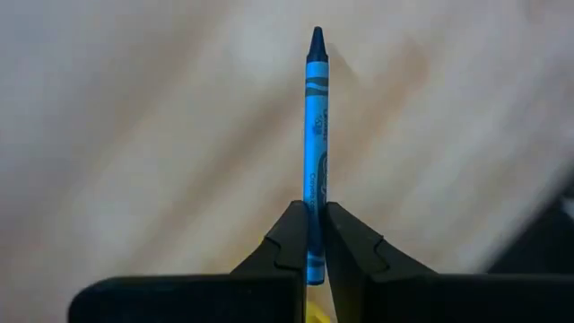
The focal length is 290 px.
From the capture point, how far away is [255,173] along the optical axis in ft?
0.644

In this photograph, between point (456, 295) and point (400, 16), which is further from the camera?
point (400, 16)

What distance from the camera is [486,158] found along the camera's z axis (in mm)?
262

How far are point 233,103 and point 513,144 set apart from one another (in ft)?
0.848

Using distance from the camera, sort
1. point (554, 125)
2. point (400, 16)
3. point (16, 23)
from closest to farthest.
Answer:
1. point (16, 23)
2. point (400, 16)
3. point (554, 125)

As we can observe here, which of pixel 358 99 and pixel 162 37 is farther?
pixel 358 99

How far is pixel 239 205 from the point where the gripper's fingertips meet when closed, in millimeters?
102

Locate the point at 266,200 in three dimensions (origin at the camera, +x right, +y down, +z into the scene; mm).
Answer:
(-16, 26, 206)

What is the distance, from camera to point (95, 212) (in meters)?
0.173

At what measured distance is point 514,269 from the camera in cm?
33.5

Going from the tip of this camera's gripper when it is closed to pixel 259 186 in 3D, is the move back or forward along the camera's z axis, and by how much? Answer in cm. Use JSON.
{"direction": "forward", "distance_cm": 9.1}

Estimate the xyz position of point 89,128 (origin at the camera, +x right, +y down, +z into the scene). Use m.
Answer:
(-0.109, -0.019, 0.157)

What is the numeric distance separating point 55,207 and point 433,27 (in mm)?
267

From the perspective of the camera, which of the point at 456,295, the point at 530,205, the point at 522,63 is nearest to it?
the point at 456,295

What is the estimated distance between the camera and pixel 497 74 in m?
0.233

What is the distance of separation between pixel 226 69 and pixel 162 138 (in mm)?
55

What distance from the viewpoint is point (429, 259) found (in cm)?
28.4

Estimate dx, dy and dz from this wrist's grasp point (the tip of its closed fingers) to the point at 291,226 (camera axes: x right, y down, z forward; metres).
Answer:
(-0.009, -0.001, -0.027)

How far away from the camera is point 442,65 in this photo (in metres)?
0.214

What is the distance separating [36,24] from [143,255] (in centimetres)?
14.0

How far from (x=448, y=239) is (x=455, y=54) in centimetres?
17.3

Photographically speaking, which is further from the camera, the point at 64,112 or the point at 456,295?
the point at 64,112

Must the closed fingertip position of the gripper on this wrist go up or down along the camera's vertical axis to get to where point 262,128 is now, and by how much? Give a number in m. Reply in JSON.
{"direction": "up", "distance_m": 0.042}

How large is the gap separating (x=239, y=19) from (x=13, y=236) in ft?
0.582

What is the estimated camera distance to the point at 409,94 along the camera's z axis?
8.41 inches

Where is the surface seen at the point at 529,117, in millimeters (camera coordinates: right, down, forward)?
(218, -42, 261)

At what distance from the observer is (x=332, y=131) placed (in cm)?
20.3
